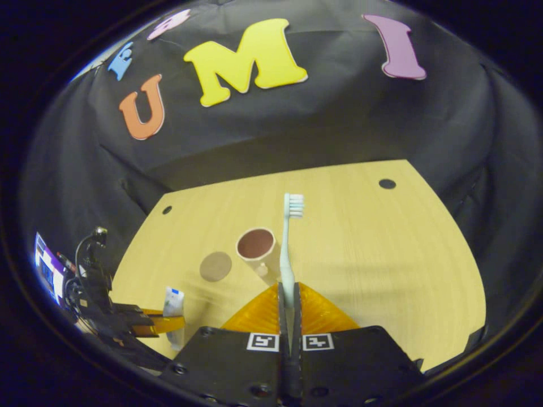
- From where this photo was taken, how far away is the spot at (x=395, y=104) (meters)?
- That's 0.37 meters.
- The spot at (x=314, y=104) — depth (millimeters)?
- 446 millimeters or so.
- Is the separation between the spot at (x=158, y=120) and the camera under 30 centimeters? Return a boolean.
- false
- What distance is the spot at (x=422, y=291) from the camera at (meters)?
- 0.21 meters or so.
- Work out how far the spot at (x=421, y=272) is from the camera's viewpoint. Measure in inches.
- Around 10 inches.
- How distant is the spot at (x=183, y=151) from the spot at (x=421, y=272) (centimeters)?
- I get 86 centimeters.
